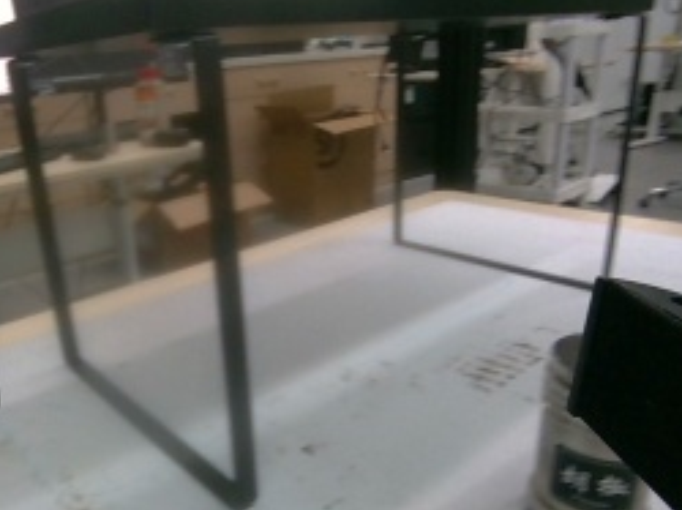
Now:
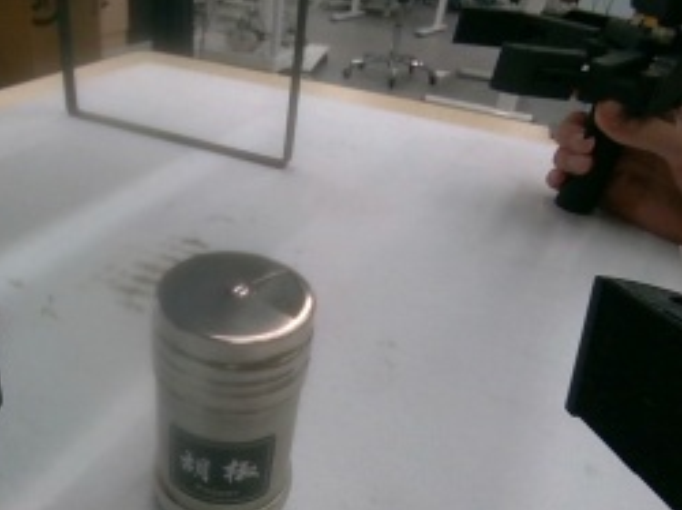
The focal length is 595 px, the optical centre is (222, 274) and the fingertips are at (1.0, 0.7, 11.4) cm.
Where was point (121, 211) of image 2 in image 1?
[456, 319]
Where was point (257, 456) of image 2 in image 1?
[630, 477]
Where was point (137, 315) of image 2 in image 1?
[485, 393]
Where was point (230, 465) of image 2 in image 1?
[604, 480]
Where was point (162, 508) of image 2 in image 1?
out of view
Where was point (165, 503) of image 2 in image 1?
out of view
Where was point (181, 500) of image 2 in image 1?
[557, 508]
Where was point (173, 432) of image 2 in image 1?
[557, 451]
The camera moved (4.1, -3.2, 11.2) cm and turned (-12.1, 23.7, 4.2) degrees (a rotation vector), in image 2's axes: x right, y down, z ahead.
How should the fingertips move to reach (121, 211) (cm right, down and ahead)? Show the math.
Match in image 1: (456, 319)
Lens distortion: small
Without the rotation = (456, 319) rotated by (12.1, -23.7, -4.2) degrees = (197, 185)
Disparity in x = 197 - 121 = 76 px
Pixels from centre = 197 - 222 = -25 px
Depth = (focal length * move right - pixels from centre * move ahead) / disparity = (595 * 4.1 - (-25) * 11.2) / 76 = (2439.5 - (-280)) / 76 = 2719.5 / 76 = 35.8 cm
Right of the camera = (x - centre x) * depth / focal length = (121 - 222) * 35.8 / 595 = -6.1 cm
Down from the camera = (y - centre y) * depth / focal length = (211 - 274) * 35.8 / 595 = -3.8 cm
Offset = (right, down, depth) - fingertips = (-6.1, -3.8, 35.8) - (1.0, 0.7, 11.4) = (-7.1, -4.5, 24.4) cm
Between the fingers? no
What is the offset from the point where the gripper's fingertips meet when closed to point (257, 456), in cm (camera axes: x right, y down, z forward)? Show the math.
Match in image 1: (630, 477)
Lens distortion: small
Without the rotation = (630, 477) rotated by (12.1, -23.7, -4.2) degrees = (332, 306)
Disparity in y = 306 - 456 = -150 px
Pixels from centre = 306 - 274 = 32 px
Depth = (focal length * move down - pixels from centre * move ahead) / disparity = (595 * (-3.2) - 32 * 11.2) / (-150) = (-1904 - 358.4) / (-150) = -2262.4 / (-150) = 15.1 cm
Right of the camera = (x - centre x) * depth / focal length = (257 - 222) * 15.1 / 595 = 0.9 cm
Down from the camera = (y - centre y) * depth / focal length = (456 - 274) * 15.1 / 595 = 4.6 cm
Offset = (right, down, depth) - fingertips = (0.9, 4.6, 15.1) - (1.0, 0.7, 11.4) = (-0.1, 3.9, 3.7) cm
Between the fingers? no
